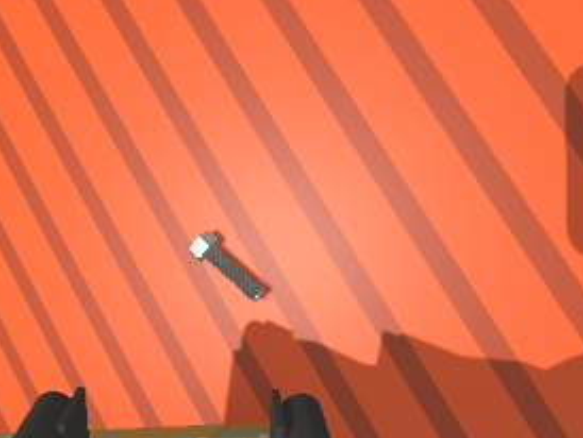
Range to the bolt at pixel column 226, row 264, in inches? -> It's about 6.5 in away.
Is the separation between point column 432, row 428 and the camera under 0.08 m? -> no
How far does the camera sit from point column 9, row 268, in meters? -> I'd say 0.195 m.
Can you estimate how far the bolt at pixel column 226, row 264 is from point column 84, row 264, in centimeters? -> About 6.3 cm apart.
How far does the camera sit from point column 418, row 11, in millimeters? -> Depth: 160 mm.
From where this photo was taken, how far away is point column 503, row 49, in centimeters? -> The camera is 15.5 cm from point column 503, row 49.
